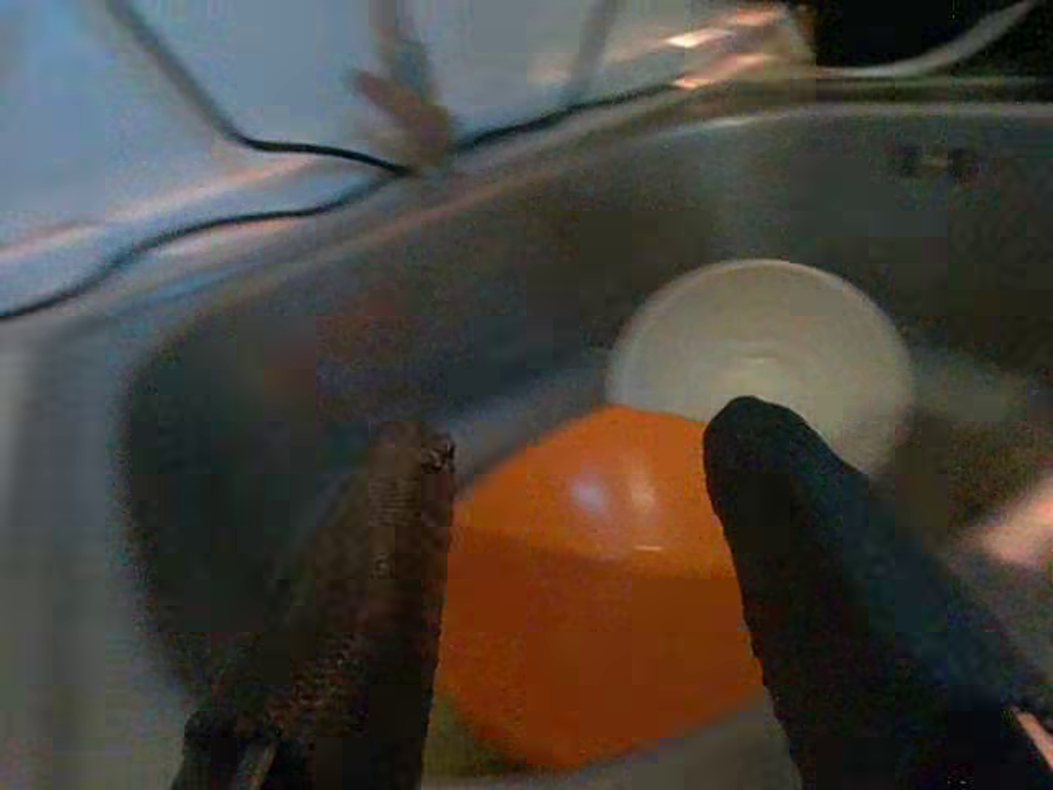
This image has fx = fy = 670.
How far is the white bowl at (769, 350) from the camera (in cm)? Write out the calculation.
Actual span ≈ 16.8 cm
Opposite edges: (637, 314), (912, 390)
Span in pixels = sqrt((912 - 637)^2 + (390 - 314)^2) = 285 px
Depth = focal length * actual span / span in pixels = 670 * 16.8 / 285 = 39.5 cm
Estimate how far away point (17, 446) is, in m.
0.255
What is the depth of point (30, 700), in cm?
13.7
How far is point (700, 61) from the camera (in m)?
0.615
